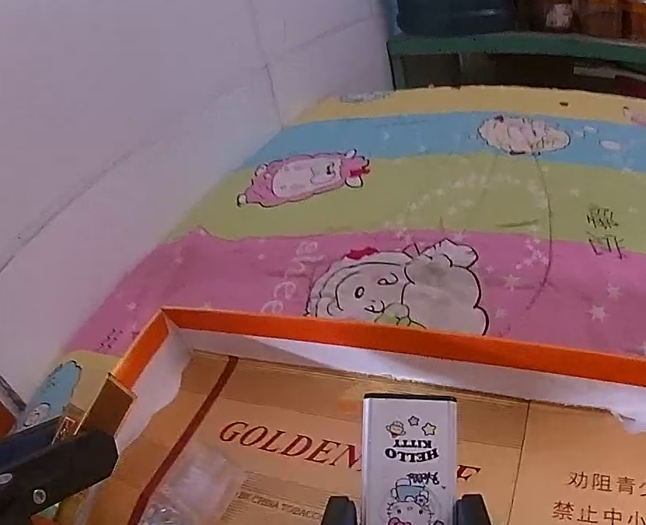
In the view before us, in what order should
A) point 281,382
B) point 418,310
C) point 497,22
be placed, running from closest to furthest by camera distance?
1. point 281,382
2. point 418,310
3. point 497,22

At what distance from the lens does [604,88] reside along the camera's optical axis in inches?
55.29

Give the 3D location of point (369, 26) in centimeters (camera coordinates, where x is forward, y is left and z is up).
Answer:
(87.4, -7.0, 47.9)

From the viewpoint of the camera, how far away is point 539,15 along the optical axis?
86.9 cm

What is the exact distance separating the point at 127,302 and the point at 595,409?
30.4 cm

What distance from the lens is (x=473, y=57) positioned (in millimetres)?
1619

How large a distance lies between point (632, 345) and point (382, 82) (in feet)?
2.847

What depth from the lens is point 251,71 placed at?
1.772 feet

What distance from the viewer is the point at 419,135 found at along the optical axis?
1.482 feet

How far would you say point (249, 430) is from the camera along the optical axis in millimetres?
202

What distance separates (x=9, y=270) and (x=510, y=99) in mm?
520

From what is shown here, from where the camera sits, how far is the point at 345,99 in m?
0.637

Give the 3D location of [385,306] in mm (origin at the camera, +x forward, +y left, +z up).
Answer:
(251, -33, -23)

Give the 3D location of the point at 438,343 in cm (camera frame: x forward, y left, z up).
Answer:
(18.1, -4.5, -3.1)

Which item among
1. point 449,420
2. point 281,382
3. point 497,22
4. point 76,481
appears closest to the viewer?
point 449,420

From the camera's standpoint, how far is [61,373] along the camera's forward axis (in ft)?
0.935

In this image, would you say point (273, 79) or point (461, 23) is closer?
point (273, 79)

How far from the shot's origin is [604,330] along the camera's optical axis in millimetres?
201

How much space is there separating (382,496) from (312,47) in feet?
2.249

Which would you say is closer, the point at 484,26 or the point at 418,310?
the point at 418,310

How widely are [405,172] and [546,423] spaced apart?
0.857 feet

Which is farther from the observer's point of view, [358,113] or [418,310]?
[358,113]

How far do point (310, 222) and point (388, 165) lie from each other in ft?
0.328
